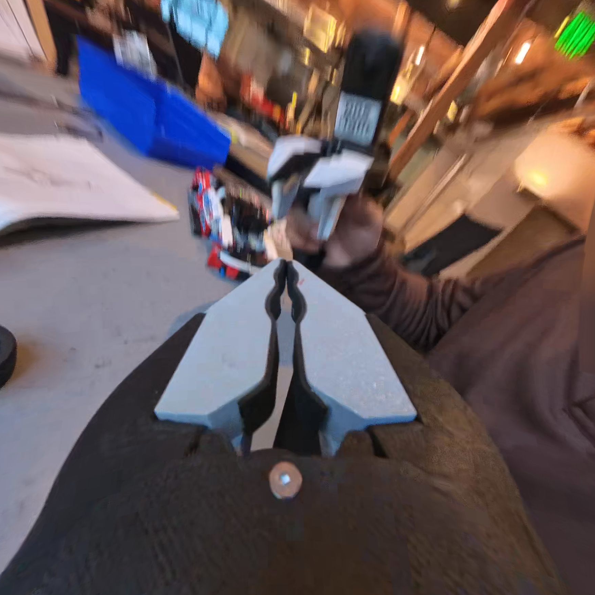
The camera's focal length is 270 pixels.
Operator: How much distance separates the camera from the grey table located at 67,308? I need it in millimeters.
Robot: The grey table located at 67,308 is at a depth of 214 mm.
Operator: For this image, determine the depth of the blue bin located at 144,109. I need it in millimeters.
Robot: The blue bin located at 144,109 is at a depth of 495 mm.
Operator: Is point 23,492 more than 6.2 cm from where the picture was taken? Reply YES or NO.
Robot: YES.
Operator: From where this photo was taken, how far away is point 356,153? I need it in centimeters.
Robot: The depth of point 356,153 is 24.0 cm.
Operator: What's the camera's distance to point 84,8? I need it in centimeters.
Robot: In camera coordinates, point 84,8 has a depth of 149.8 cm.
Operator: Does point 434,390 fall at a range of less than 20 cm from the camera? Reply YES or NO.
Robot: YES.
